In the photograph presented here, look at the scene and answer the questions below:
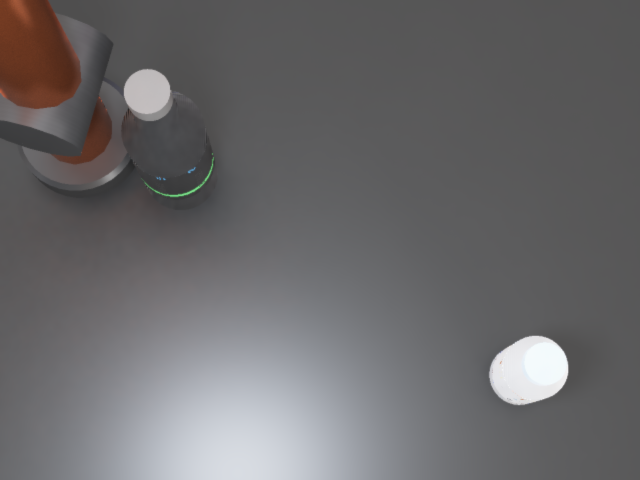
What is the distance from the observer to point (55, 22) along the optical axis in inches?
30.45

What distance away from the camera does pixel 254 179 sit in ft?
3.400

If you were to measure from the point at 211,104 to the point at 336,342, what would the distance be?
22.5 cm

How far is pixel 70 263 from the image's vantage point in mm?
1022

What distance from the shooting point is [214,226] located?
1.029 m

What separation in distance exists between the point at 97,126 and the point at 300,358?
245 mm

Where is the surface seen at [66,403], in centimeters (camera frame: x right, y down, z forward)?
(-20.3, 13.1, 100.1)

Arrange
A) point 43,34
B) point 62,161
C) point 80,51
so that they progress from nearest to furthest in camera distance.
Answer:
1. point 43,34
2. point 80,51
3. point 62,161

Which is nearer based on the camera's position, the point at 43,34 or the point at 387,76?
the point at 43,34

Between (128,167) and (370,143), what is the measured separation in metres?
0.200

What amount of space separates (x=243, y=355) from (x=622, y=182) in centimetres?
34.4

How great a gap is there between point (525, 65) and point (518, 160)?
0.083 meters

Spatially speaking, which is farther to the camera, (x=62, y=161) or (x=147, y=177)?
(x=62, y=161)

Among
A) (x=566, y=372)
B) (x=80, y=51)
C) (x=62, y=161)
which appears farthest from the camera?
(x=62, y=161)

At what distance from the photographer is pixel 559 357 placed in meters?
0.898

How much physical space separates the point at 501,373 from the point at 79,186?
36.3 centimetres

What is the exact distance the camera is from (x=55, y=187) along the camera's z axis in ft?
3.289

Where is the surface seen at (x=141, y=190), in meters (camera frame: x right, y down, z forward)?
(-0.147, -0.041, 1.034)

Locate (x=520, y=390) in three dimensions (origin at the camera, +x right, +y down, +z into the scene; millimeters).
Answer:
(148, 111, 925)

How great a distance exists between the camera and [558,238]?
3.381ft

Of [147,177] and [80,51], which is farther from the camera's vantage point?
[147,177]

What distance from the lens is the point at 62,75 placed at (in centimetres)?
81.9

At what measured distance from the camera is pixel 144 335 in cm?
101.2
